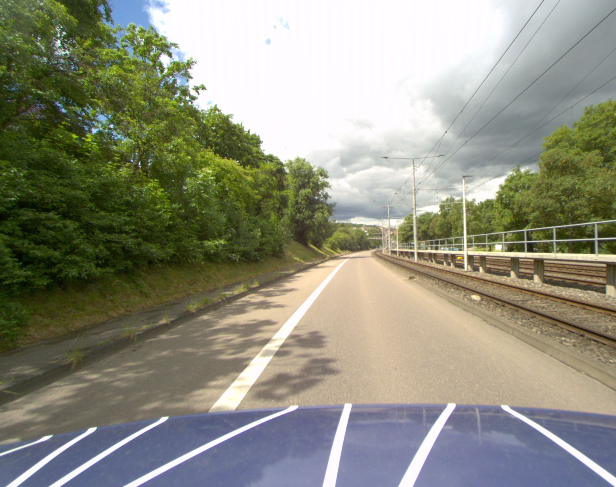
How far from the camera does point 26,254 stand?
240 inches

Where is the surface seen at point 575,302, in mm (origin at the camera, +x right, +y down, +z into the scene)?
(7085, 1567, 7147)

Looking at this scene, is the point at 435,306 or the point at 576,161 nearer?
the point at 435,306

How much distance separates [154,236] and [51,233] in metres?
3.79

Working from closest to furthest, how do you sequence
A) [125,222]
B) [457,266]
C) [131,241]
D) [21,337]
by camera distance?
[21,337]
[131,241]
[125,222]
[457,266]

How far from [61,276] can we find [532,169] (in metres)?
38.3

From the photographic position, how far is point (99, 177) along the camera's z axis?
8946mm

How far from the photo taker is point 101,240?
26.6ft

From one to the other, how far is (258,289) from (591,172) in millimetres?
26796

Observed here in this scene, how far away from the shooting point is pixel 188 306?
359 inches

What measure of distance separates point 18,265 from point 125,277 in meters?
3.19

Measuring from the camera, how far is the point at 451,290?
411 inches

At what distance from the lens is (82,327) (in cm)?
664

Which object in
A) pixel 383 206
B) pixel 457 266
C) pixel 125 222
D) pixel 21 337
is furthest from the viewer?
pixel 383 206

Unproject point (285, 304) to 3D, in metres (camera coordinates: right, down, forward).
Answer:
(-0.60, 1.87, 9.45)

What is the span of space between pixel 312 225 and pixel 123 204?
125 ft

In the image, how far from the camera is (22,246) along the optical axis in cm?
648

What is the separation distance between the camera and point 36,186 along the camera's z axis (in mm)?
7016

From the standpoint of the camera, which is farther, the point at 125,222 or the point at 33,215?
the point at 125,222

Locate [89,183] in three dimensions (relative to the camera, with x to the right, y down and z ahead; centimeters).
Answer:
(-545, -150, 872)

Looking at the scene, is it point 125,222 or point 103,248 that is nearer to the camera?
point 103,248

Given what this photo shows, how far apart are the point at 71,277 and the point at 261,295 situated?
5.74 meters

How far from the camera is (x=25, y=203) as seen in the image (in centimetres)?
653
